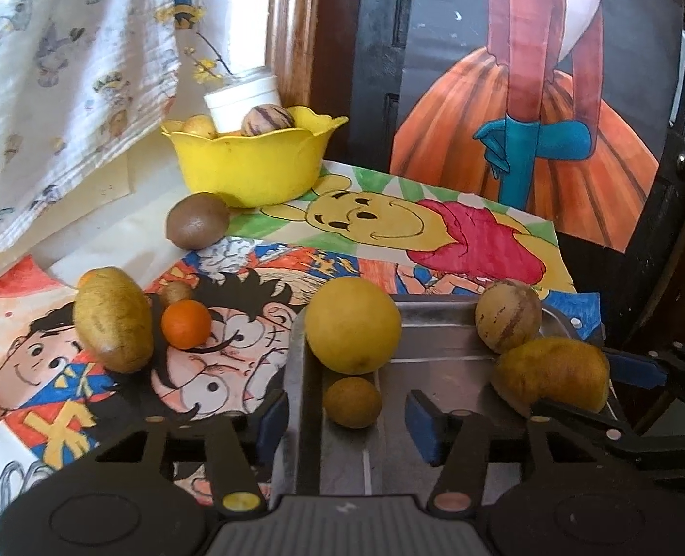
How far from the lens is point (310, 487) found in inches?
5.60

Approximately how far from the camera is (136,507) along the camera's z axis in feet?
0.16

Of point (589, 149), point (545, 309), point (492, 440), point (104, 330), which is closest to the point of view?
point (492, 440)

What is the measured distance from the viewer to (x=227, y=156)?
32.8 cm

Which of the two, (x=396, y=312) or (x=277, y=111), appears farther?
(x=277, y=111)

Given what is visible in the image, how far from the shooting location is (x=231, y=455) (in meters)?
0.07

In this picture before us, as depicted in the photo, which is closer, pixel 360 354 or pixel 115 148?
pixel 360 354

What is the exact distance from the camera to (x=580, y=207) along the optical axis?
64.9cm

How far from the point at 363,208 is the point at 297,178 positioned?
0.302ft

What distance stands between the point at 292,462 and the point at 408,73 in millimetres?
693

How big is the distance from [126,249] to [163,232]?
0.150 ft

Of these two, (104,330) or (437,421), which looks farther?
(104,330)

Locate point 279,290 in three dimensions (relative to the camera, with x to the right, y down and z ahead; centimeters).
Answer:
(-4.9, 0.9, 27.7)

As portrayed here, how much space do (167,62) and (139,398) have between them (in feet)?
1.23

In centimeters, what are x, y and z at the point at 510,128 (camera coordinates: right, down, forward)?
(32.9, -30.4, 61.4)

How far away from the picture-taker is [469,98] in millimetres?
609

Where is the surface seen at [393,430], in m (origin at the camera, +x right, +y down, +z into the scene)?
(0.027, 0.081, 0.177)

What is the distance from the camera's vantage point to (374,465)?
0.16 metres

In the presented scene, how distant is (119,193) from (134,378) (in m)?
0.28

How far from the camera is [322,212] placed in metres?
0.42

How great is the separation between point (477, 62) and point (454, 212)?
374 mm

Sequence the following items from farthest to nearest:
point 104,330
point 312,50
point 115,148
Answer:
point 312,50 > point 115,148 > point 104,330

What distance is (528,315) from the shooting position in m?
0.20
